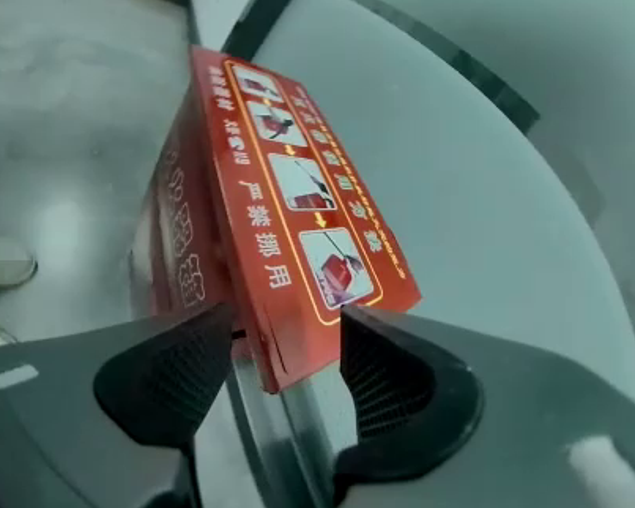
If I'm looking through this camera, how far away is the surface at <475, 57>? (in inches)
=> 11.2 inches
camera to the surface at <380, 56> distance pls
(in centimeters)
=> 39.6 centimeters
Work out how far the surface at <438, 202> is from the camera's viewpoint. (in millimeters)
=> 376 millimeters
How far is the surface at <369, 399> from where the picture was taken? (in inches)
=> 3.5 inches
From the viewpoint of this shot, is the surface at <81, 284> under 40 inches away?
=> Yes
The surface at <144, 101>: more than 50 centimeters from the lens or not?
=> Yes
